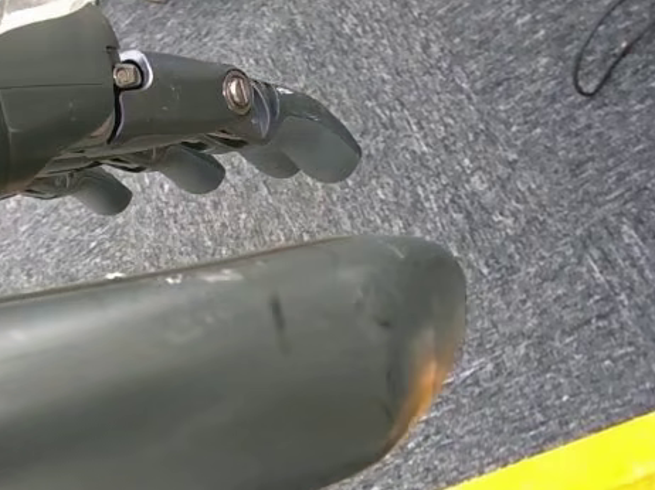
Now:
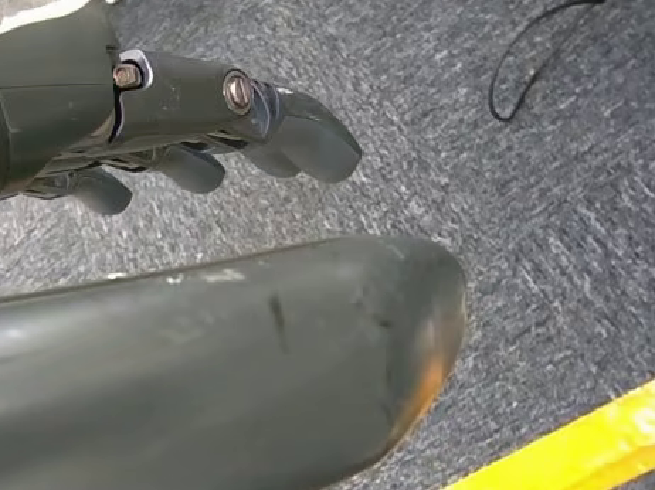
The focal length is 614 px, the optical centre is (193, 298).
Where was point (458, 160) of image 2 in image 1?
[530, 136]
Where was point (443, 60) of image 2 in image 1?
[524, 25]
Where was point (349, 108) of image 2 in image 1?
[415, 71]
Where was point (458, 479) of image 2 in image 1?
[496, 469]
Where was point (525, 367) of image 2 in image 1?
[580, 360]
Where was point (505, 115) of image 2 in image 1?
[588, 90]
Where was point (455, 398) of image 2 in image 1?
[501, 386]
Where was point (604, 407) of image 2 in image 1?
out of view
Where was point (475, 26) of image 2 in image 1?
out of view
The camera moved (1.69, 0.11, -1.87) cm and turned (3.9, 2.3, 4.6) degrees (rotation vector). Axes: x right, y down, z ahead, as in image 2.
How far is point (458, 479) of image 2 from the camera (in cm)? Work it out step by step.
In image 1: (496, 469)
Lens distortion: small
Corrected for the turn = (496, 469) rotated by (-3.9, -2.3, -4.6) degrees = (486, 487)
Disparity in x = 486 - 458 = 28 px
Pixels from centre = 486 - 193 = 293 px
Depth = (focal length * move right - pixels from centre * move ahead) / disparity = (614 * 1.69 - 293 * (-1.87)) / 28 = (1037.66 - (-547.91)) / 28 = 1585.57 / 28 = 56.6 cm
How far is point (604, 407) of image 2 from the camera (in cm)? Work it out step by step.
In image 1: out of view, so can't triangulate
Estimated depth ~ 51.2 cm
